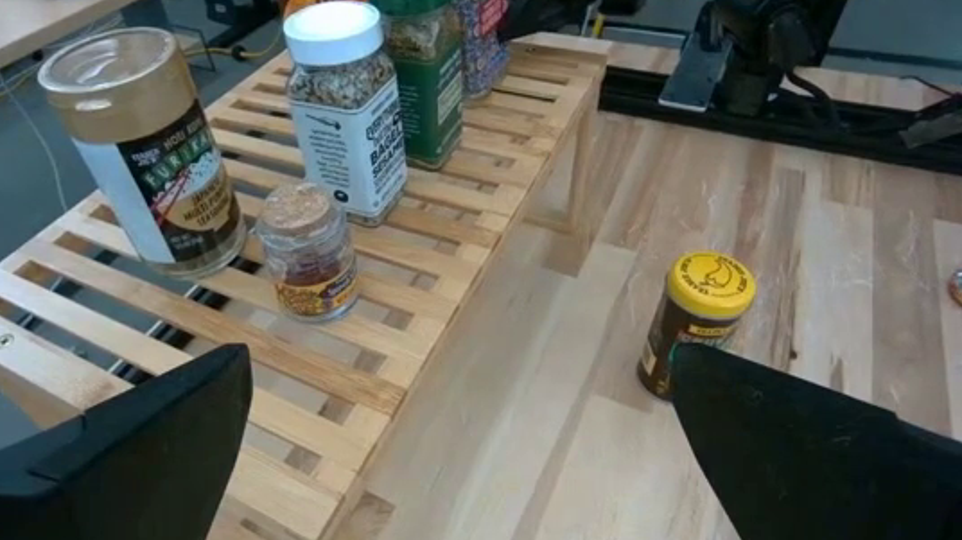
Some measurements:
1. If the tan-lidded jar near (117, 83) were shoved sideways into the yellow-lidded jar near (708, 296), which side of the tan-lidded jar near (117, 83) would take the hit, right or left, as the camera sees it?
right
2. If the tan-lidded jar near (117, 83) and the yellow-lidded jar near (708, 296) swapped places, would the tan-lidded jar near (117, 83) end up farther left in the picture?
no
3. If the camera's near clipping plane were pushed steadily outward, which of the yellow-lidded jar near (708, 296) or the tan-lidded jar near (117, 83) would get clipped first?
the tan-lidded jar
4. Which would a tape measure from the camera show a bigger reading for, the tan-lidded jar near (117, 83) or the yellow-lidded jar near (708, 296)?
the yellow-lidded jar
